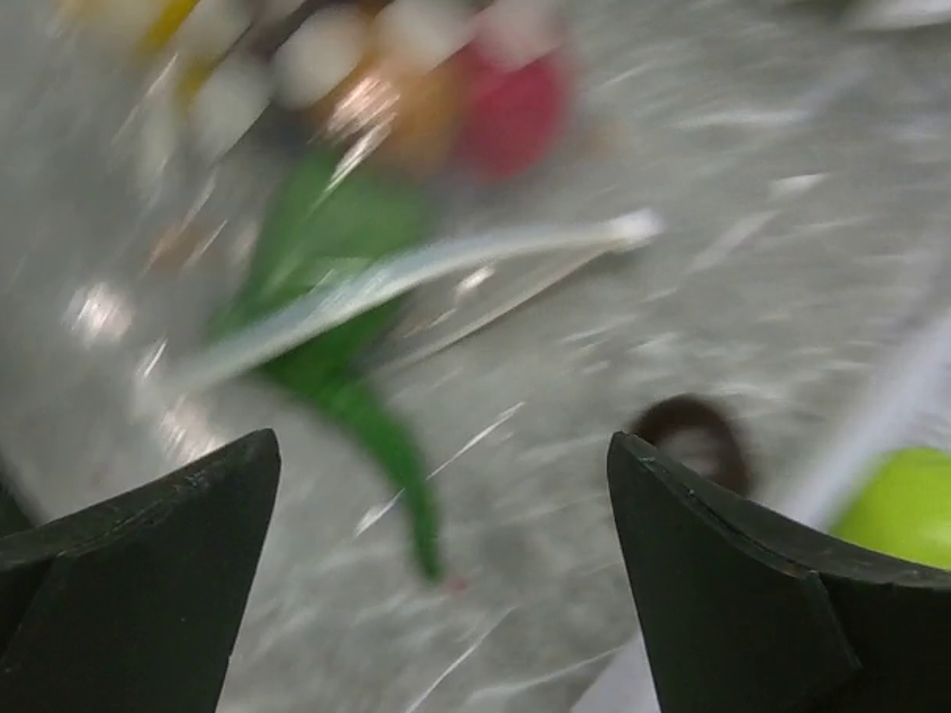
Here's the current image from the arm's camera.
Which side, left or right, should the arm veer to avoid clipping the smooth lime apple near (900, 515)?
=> left
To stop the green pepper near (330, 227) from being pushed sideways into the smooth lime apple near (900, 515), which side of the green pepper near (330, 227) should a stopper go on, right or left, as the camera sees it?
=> right
